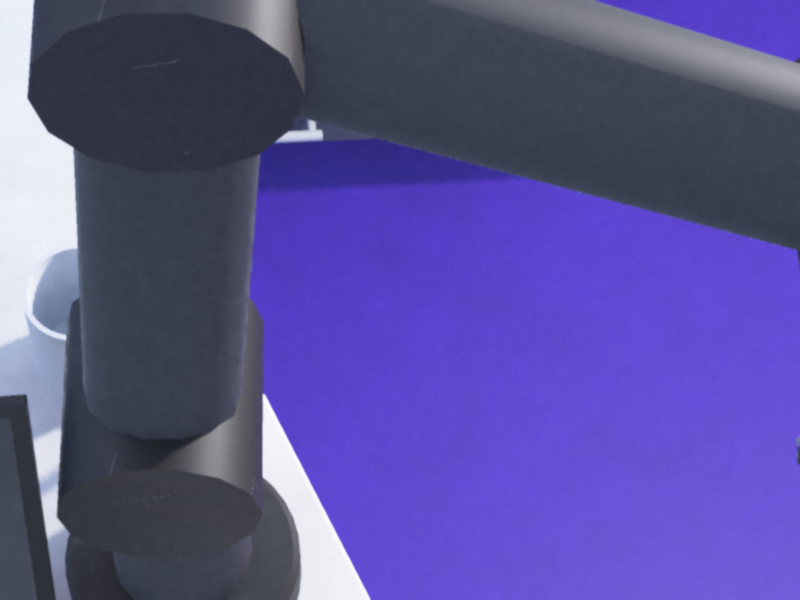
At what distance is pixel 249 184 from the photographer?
996 mm

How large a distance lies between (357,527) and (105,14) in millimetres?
1624

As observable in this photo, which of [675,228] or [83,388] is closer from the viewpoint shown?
[83,388]

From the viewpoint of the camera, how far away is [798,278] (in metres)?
2.59

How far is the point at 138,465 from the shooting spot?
3.739 ft

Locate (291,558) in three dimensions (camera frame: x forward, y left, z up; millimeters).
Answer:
(1348, 61, -145)

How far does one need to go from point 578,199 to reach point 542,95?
5.597 feet

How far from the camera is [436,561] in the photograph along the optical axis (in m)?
2.41

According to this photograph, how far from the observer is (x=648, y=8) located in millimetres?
2771

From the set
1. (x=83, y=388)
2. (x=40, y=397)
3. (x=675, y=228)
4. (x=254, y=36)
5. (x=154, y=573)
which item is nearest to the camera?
(x=254, y=36)

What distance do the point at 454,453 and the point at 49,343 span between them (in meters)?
1.13

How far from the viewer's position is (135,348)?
3.525 feet

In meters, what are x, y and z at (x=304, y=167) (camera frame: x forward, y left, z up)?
(2.650, 0.106, 0.147)

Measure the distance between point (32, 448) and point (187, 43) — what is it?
0.42 metres

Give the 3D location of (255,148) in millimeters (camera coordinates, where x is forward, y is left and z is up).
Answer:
(908, 55, 57)

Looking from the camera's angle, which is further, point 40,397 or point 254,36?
point 40,397

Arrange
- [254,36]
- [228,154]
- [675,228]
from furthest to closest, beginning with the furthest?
[675,228]
[228,154]
[254,36]

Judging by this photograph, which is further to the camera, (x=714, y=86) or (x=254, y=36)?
(x=714, y=86)

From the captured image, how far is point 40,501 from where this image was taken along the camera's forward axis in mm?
1244

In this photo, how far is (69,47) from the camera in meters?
0.85

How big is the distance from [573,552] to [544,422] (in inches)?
5.90

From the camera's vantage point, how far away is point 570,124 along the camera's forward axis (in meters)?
0.94

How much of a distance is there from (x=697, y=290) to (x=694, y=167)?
5.315ft
